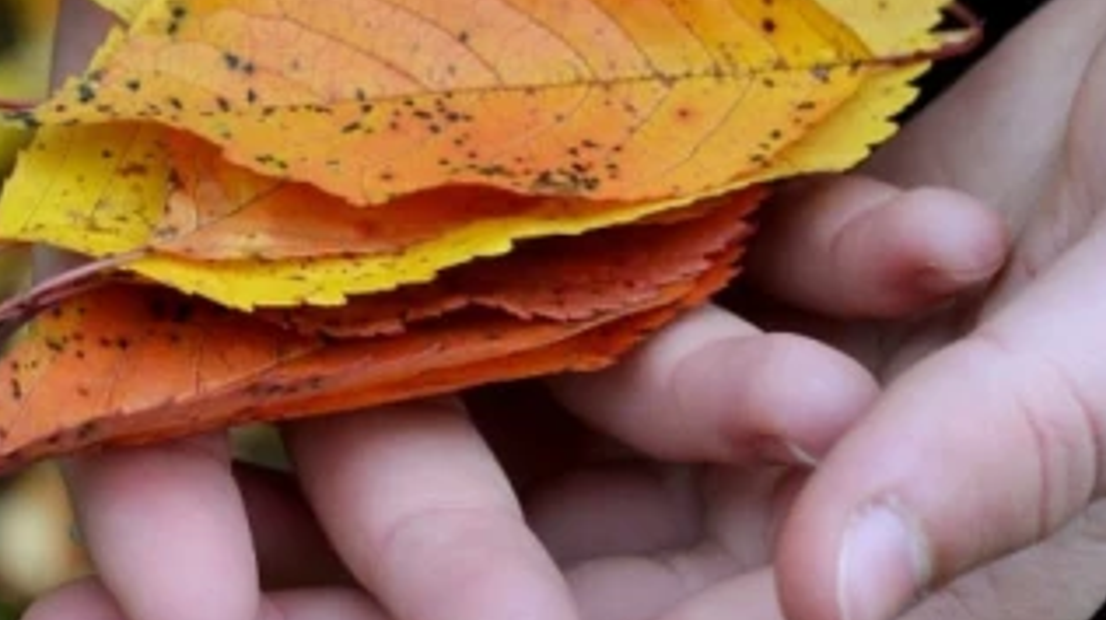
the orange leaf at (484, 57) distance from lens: 12.3 inches.
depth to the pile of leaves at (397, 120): 12.1 inches.
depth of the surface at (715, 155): 12.2 inches.
